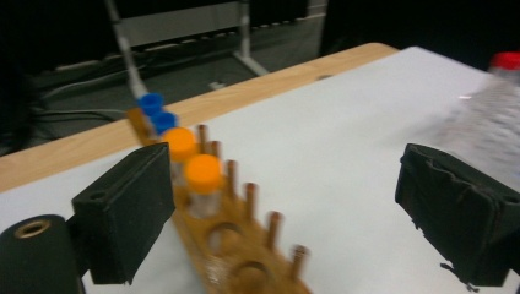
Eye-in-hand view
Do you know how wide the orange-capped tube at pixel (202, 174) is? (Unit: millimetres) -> 18 millimeters wide.
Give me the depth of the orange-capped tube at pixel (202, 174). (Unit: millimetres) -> Somewhere near 143 millimeters.
